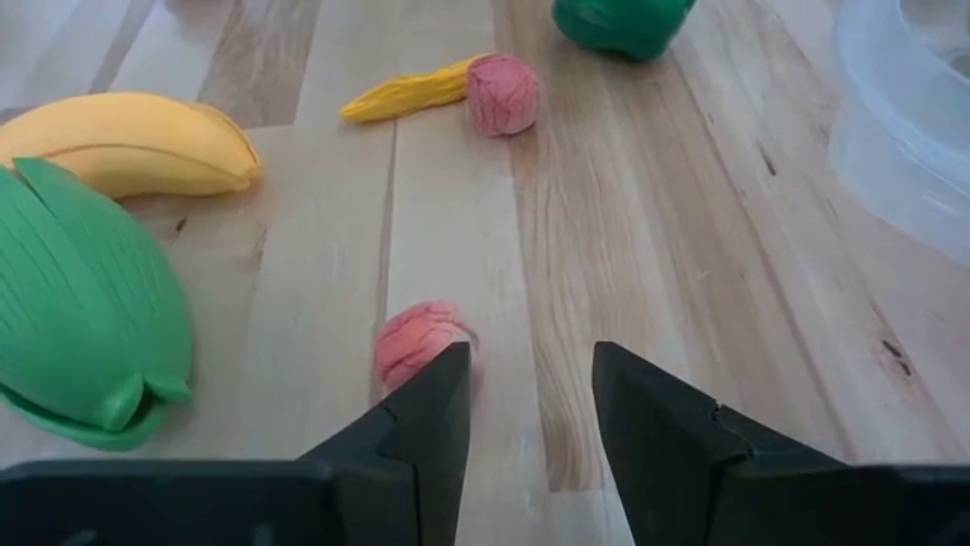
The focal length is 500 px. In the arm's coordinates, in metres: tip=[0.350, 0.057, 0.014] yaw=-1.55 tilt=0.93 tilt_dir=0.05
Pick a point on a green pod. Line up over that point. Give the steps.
Green pod: pixel (96, 328)
Where the gripper would land: (530, 407)
Gap right in the picture ≈ -0.104 m
Gap up in the picture ≈ 0.008 m
Picture right, in the arm's axes = (cos(yaw), sin(yaw)) = (cos(-1.55), sin(-1.55)) = (0.021, -1.000)
Picture up, in the arm's axes = (-sin(yaw), cos(yaw)) = (1.000, 0.021)
Move = gap right × picture right + gap up × picture up = -0.104 × (0.021, -1.000) + 0.008 × (1.000, 0.021) = (0.006, 0.104) m
Target = tip + move = (0.350, 0.057) + (0.006, 0.104) = (0.356, 0.161) m
Distance to move = √(0.006² + 0.104²) = 0.104 m
Lined up before moving (within 0.02 m)? 0.104 ≥ 0.02, so no
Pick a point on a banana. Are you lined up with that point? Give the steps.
Banana: pixel (143, 143)
Where the gripper would land: (530, 407)
Gap right in the picture ≈ -0.125 m
Gap up in the picture ≈ 0.080 m
Picture right, in the arm's axes = (cos(yaw), sin(yaw)) = (cos(-1.55), sin(-1.55)) = (0.021, -1.000)
Picture up, in the arm's axes = (-sin(yaw), cos(yaw)) = (1.000, 0.021)
Move = gap right × picture right + gap up × picture up = -0.125 × (0.021, -1.000) + 0.080 × (1.000, 0.021) = (0.077, 0.127) m
Target = tip + move = (0.350, 0.057) + (0.077, 0.127) = (0.427, 0.184) m
Distance to move = √(0.077² + 0.127²) = 0.149 m
Lined up (within 0.02 m)? 0.149 ≥ 0.02, so no
